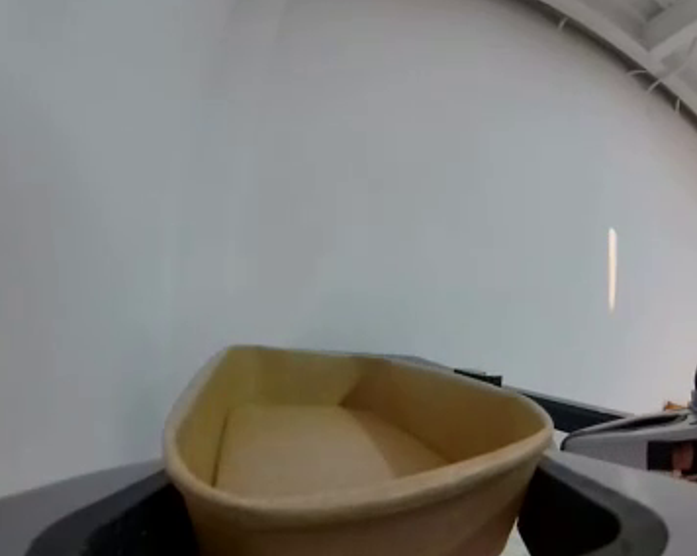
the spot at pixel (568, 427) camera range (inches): 12.5
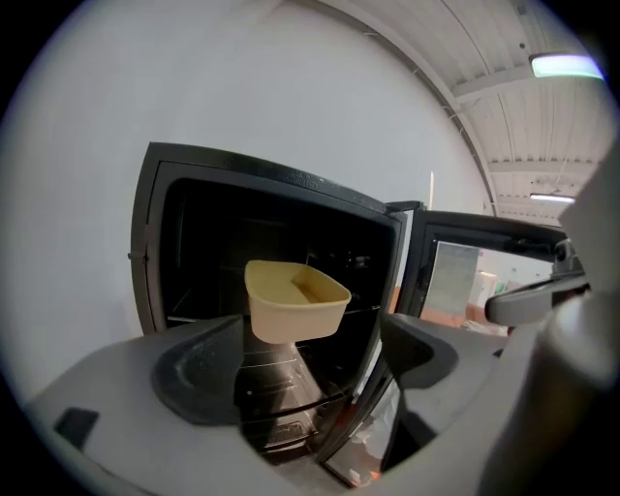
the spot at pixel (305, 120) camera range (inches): 18.9
